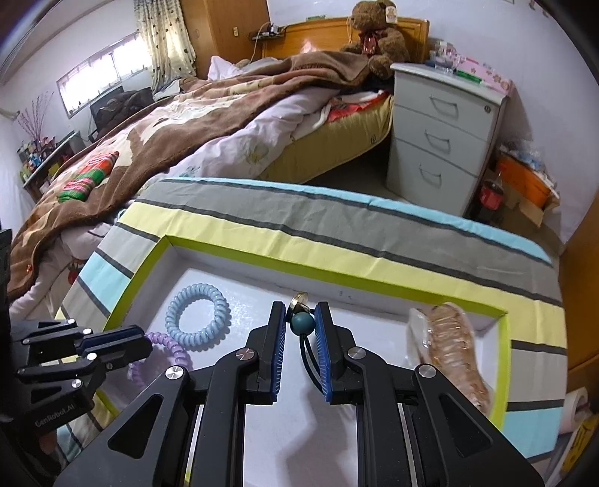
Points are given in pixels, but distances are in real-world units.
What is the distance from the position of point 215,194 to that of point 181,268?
0.107 metres

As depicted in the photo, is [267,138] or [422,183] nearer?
[267,138]

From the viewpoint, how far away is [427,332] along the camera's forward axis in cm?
9.3

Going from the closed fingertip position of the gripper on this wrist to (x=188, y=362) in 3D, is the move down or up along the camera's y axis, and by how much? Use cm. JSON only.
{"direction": "down", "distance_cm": 4.1}

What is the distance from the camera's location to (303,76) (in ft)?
2.014

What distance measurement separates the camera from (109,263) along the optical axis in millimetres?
217

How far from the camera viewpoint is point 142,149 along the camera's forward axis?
21.26 inches

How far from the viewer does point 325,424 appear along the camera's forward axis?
109mm

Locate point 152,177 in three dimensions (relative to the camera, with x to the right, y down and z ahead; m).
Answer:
(-0.332, -0.169, 0.431)

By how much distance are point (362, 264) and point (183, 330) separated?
5.90 inches

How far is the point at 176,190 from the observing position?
0.285m

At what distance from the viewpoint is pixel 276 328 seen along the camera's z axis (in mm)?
93

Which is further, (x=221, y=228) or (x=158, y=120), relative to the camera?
(x=158, y=120)

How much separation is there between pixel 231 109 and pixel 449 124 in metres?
0.756

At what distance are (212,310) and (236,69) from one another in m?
1.710

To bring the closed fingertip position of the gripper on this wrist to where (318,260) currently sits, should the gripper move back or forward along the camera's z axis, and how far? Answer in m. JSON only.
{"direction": "forward", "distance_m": 0.056}

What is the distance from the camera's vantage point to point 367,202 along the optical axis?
217 millimetres

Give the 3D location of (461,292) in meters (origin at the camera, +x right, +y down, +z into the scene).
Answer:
(0.130, 0.032, 0.148)

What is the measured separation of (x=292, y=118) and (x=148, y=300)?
0.578 metres

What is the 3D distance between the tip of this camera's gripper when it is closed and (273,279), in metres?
0.045

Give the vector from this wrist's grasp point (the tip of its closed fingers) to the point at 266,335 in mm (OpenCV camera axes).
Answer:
(-14, -2, -40)

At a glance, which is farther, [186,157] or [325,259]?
[186,157]

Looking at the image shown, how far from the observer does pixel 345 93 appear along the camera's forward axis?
70.2cm

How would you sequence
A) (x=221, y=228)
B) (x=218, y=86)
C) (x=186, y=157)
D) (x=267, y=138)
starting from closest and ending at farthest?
(x=221, y=228), (x=186, y=157), (x=267, y=138), (x=218, y=86)

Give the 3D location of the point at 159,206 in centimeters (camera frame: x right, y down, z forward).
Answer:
(-18.7, -6.1, 26.9)

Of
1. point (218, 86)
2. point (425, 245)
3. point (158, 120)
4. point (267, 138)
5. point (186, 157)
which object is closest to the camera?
point (425, 245)

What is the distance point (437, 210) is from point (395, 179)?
0.225m
